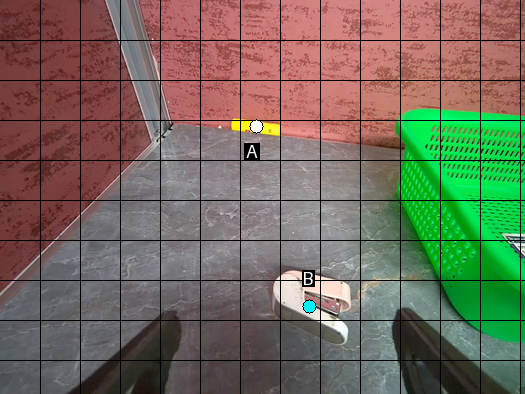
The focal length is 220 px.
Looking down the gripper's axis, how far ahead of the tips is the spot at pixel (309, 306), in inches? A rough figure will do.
2
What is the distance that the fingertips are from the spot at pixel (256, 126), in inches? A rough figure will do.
15
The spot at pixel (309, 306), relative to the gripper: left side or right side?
right
